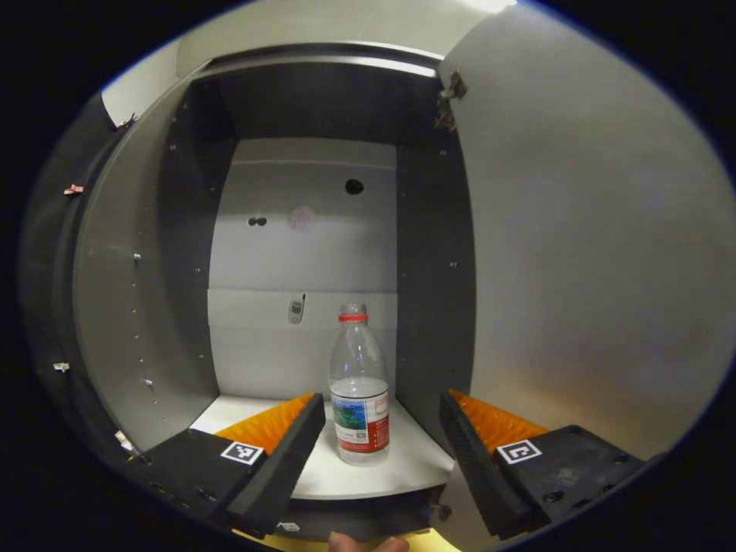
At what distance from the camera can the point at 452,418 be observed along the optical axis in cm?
11.0

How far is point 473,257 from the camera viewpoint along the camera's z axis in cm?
20.7

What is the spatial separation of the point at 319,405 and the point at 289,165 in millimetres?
498

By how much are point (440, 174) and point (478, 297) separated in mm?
187

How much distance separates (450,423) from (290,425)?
0.289ft

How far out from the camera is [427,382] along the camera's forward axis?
29.8cm

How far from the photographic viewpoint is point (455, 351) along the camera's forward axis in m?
0.233

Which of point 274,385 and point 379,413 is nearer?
point 379,413

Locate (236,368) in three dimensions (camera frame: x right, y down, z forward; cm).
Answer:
(-25.1, 19.6, 38.6)

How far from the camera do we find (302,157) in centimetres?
46.0

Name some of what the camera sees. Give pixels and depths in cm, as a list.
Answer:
- cabinet (321, 100): 30.2 cm
- bottle (359, 399): 21.4 cm

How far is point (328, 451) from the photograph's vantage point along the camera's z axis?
252 millimetres

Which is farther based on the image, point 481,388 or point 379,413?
point 379,413

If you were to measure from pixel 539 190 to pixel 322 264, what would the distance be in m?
0.380

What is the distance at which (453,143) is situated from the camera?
232 mm

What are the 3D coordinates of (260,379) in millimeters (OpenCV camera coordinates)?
(-207, 220, 396)

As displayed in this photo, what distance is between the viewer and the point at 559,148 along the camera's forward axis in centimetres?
9.6
